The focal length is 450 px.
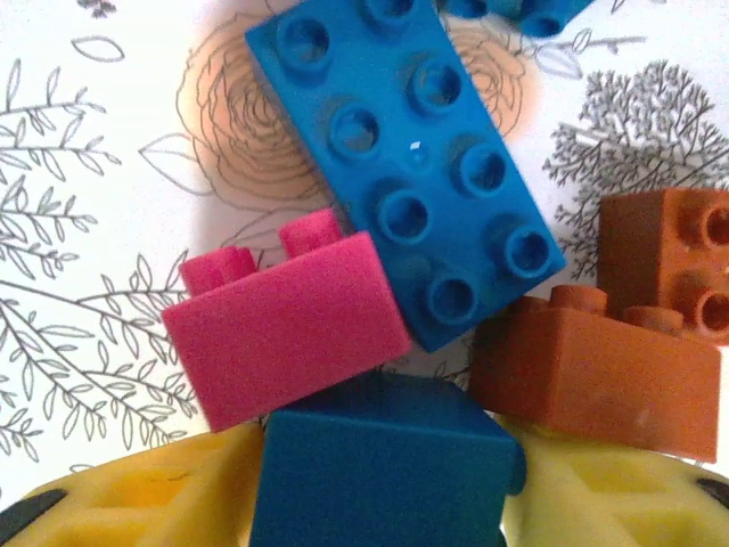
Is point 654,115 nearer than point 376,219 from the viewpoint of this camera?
No

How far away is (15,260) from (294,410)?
2.59 inches

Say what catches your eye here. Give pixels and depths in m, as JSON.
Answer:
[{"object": "long blue eight-stud brick", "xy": [403, 171], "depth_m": 0.077}, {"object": "orange-brown brick", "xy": [592, 376], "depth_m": 0.072}, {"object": "tilted magenta brick", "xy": [285, 331], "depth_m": 0.063}, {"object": "small blue brick", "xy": [382, 456], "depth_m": 0.066}]

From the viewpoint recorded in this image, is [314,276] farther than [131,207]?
No

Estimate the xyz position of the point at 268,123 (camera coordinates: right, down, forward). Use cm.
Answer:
(-2.1, -3.1, 9.2)

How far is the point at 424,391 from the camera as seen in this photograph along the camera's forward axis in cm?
8.8

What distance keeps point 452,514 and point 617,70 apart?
102mm

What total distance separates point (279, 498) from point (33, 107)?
8.6 centimetres

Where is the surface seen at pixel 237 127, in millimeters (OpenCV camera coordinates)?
(-27, -30, 91)

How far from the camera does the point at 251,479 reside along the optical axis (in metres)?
0.078

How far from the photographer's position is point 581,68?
0.332 ft

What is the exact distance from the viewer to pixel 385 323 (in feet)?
0.214

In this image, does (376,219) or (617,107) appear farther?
(617,107)

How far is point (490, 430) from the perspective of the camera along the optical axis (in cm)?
7.1

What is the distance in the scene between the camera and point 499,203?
0.079 meters

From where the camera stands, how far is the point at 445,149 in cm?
7.8

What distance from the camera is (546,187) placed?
0.101 meters

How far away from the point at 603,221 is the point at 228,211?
84 mm
